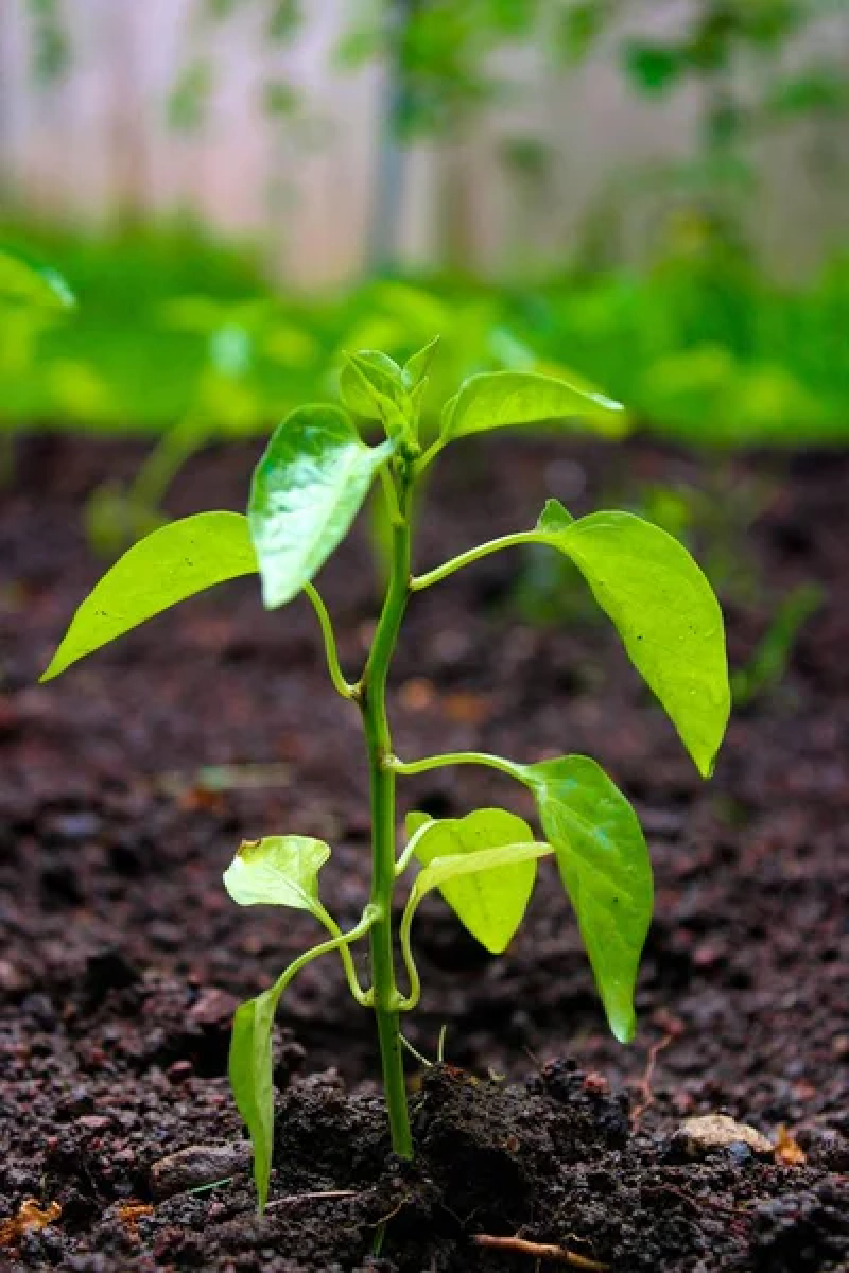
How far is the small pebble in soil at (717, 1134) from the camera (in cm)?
76.2
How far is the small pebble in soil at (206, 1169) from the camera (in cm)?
72.7
